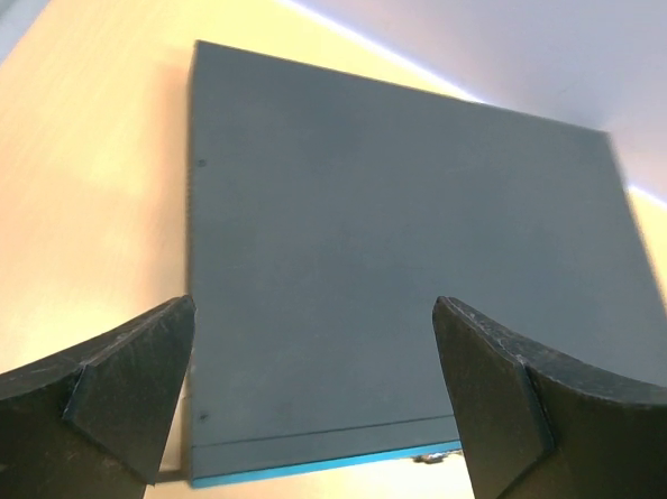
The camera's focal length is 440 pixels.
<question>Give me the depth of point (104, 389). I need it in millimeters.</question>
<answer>91</answer>
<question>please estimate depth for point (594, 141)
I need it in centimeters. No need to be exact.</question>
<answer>47</answer>
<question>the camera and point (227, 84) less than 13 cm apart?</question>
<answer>no</answer>
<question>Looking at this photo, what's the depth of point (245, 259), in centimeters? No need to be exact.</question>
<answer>27</answer>
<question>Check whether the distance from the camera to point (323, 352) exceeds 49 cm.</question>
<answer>no</answer>
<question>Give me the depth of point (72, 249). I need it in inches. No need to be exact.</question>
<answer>11</answer>
